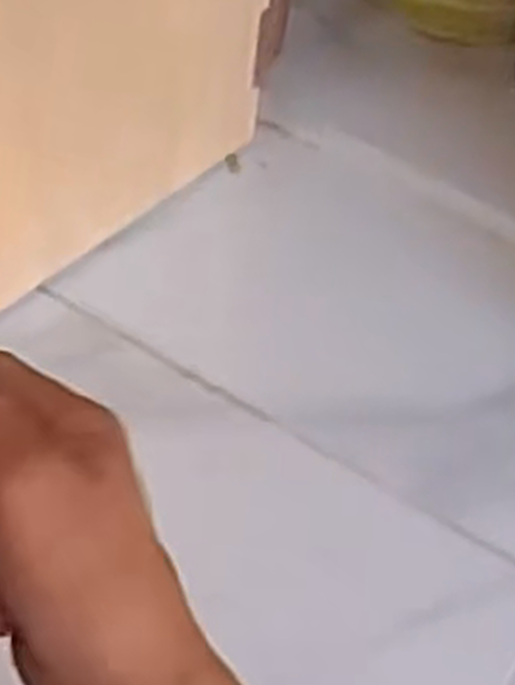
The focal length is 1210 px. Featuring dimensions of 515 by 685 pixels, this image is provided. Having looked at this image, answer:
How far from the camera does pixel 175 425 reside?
72.1 cm

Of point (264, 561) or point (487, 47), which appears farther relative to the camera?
point (487, 47)

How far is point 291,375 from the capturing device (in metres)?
0.768

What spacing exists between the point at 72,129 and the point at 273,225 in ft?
0.586

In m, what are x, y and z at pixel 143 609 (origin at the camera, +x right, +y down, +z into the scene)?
(-0.034, 0.079, 0.355)

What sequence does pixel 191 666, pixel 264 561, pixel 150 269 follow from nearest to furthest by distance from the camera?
pixel 191 666, pixel 264 561, pixel 150 269

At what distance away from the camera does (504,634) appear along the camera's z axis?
672 millimetres

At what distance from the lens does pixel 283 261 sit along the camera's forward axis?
0.804m

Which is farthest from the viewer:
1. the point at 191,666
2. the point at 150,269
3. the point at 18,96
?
the point at 150,269

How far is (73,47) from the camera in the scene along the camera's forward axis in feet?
2.061

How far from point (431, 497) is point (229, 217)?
23.2 centimetres

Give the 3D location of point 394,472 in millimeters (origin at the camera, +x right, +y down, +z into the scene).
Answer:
(83, 79, 729)

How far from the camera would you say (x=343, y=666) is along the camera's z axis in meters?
0.675

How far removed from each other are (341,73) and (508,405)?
0.269 metres

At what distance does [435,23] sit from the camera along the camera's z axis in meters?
0.847

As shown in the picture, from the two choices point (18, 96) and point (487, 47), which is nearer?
point (18, 96)

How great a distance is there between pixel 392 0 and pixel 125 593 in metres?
0.619

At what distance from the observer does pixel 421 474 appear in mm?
727

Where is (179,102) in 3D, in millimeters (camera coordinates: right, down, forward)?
(-46, -143, 723)

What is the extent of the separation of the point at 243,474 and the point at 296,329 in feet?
0.387

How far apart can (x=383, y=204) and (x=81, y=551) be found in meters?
0.510

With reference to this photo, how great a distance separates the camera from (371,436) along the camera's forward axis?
2.441 feet

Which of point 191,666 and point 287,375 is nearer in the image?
point 191,666
